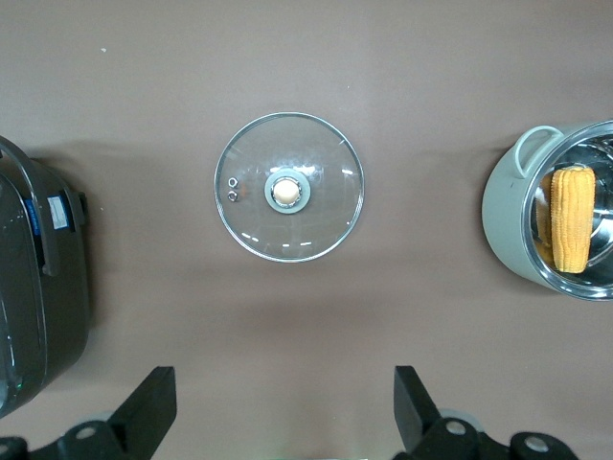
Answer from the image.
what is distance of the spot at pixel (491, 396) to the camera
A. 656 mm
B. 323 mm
A
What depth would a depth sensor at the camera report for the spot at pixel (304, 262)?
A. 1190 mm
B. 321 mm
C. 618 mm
C
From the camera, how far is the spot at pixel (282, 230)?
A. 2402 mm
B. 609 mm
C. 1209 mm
B
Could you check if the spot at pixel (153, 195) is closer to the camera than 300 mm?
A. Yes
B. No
B
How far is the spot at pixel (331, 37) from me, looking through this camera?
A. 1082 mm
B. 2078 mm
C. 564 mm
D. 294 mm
C
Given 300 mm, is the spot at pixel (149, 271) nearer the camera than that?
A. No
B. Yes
A
